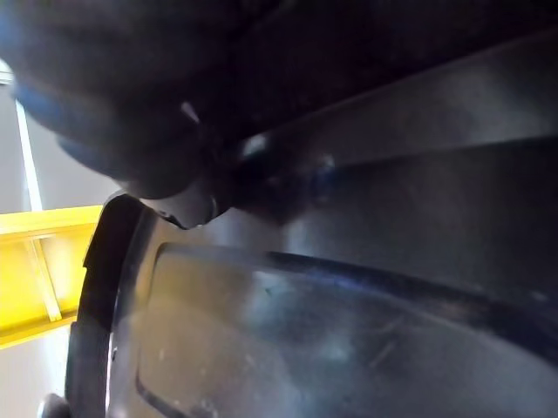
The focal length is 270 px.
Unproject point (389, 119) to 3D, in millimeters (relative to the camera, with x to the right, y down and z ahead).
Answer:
(33, -28, 75)

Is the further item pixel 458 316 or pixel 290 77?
pixel 290 77

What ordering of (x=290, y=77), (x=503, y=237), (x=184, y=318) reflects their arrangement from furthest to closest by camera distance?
(x=184, y=318) → (x=290, y=77) → (x=503, y=237)

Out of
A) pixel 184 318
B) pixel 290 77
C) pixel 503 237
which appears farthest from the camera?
pixel 184 318

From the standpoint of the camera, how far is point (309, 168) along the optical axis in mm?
83

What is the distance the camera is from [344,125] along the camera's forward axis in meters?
0.08

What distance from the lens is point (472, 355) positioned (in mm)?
61

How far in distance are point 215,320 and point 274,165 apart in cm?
5.9

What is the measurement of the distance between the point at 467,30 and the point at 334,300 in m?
0.07

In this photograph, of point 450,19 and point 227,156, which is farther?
point 227,156

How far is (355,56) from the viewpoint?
2.87 inches

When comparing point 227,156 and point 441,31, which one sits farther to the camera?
point 227,156

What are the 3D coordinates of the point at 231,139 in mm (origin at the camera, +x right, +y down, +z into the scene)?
(-12, -28, 94)

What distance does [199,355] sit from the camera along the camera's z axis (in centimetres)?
10.3

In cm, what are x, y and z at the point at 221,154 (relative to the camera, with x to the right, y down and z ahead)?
(-1.5, -2.4, 9.6)

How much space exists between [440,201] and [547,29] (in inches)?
1.43

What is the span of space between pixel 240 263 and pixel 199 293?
26 mm

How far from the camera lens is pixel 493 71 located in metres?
0.06

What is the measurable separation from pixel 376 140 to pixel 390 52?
0.02m

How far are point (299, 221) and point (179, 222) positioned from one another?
0.175ft

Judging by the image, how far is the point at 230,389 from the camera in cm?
9.2

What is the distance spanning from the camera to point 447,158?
2.58 inches

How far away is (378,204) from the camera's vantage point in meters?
0.08
